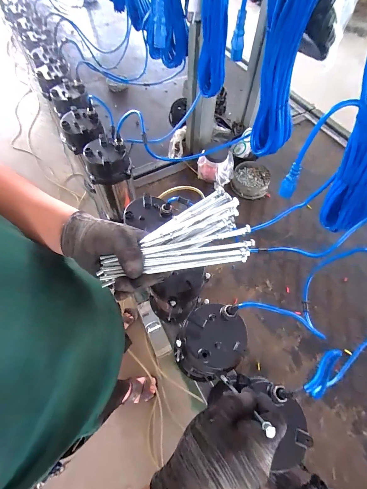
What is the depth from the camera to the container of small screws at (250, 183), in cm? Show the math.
Edge pixels: (230, 182), (270, 182)
True span across the view ≈ 15.3 cm
Span in the image = 270 - 230 = 40 px
Focal length ≈ 240 px
Distance from the camera = focal length × true span / span in the image = 240 × 15.3 / 40 = 91.8 cm
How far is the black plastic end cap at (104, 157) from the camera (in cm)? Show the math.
Edge pixels: (83, 159), (130, 160)
True span across the view ≈ 13.0 cm
Span in the image = √((130 - 83)² + (160 - 159)²) = 47 px
Distance from the camera = focal length × true span / span in the image = 240 × 13.0 / 47 = 66.4 cm
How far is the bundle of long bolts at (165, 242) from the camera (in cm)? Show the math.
Edge pixels: (103, 285), (239, 203)
True span across the view ≈ 21.3 cm
Span in the image = √((239 - 103)² + (285 - 203)²) = 159 px
Distance from the camera = focal length × true span / span in the image = 240 × 21.3 / 159 = 32.2 cm
